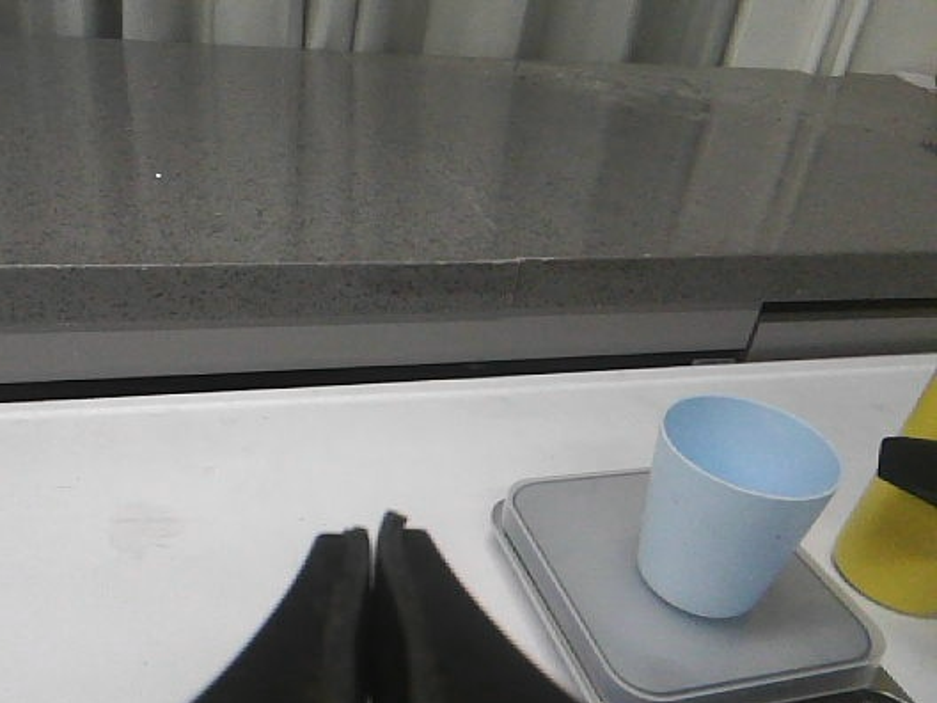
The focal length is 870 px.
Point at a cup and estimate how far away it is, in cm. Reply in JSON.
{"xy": [733, 506], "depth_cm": 36.0}
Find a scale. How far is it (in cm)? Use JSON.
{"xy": [595, 576], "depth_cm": 42.6}
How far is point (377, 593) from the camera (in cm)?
11.3
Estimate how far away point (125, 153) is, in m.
0.69
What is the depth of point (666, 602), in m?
0.41
